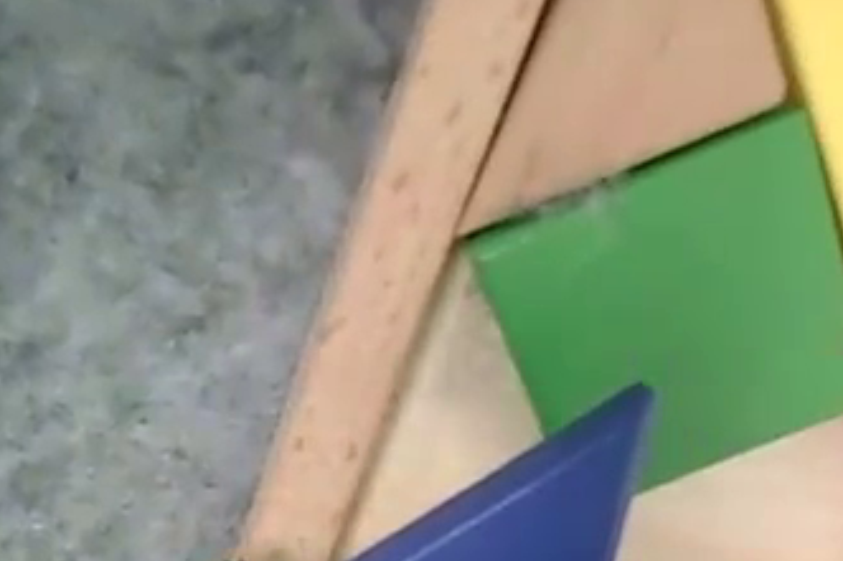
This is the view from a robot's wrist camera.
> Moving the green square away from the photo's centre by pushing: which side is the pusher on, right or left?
left
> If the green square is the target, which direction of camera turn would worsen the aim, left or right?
left
